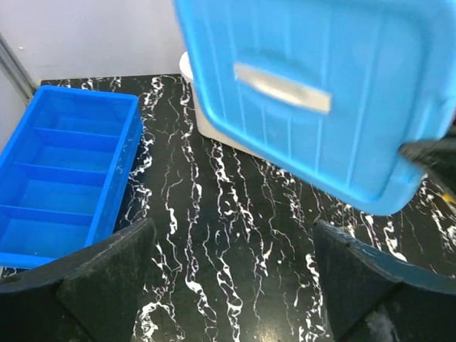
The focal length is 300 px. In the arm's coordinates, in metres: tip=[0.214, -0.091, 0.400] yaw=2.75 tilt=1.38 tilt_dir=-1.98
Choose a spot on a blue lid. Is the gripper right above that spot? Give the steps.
Blue lid: at (321, 84)
Where the gripper would land: (216, 314)
Error right in the picture ≈ 0.085 m
Error up in the picture ≈ 0.162 m
Picture right, in the arm's axes = (cos(yaw), sin(yaw)) = (cos(2.75), sin(2.75)) = (-0.924, 0.382)
Picture up, in the arm's axes = (-sin(yaw), cos(yaw)) = (-0.382, -0.924)
Move = error right × picture right + error up × picture up = 0.085 × (-0.924, 0.382) + 0.162 × (-0.382, -0.924) = (-0.140, -0.117) m
Goal = tip + move = (0.214, -0.091) + (-0.140, -0.117) = (0.074, -0.208) m
Distance to move = √((-0.140)² + (-0.117)²) = 0.182 m
Lined up (within 0.02 m)? 0.182 ≥ 0.02, so no
